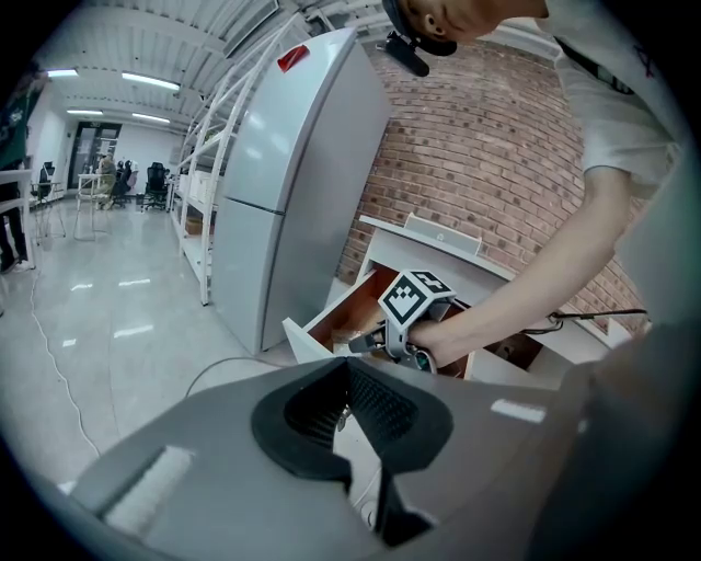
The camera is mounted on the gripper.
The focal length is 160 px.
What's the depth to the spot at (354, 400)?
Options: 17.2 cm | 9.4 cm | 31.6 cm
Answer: 9.4 cm
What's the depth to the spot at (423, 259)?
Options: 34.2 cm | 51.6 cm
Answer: 34.2 cm
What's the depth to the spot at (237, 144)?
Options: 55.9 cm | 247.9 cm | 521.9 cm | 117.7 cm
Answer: 55.9 cm
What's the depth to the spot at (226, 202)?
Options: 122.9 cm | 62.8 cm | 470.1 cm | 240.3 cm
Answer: 62.8 cm
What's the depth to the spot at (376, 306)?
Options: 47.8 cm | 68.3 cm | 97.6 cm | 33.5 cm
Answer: 47.8 cm
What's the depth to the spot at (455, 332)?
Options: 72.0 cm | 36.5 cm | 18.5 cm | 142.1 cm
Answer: 18.5 cm
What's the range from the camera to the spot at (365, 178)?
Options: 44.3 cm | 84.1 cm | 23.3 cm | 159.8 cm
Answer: 84.1 cm
